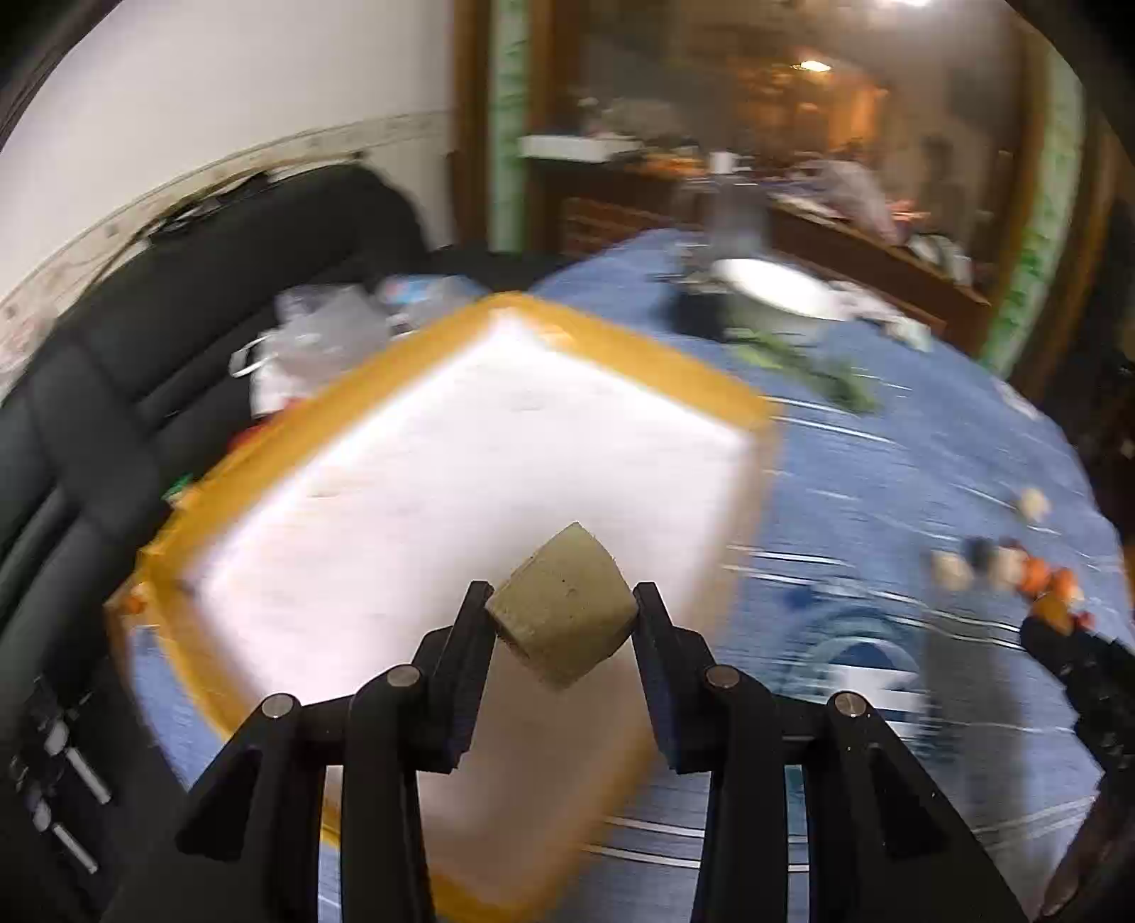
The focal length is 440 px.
How broad is the small pale cube at (565,610)? Roughly is fine. Around 0.03 metres.
Distance from camera: which is greater, the small pale cube at (565,610) or the yellow-rimmed white tray at (340,537)? The yellow-rimmed white tray.
Please give distance of the small pale cube at (565,610) from the yellow-rimmed white tray at (340,537). Roughly is fine. Around 0.16 metres.
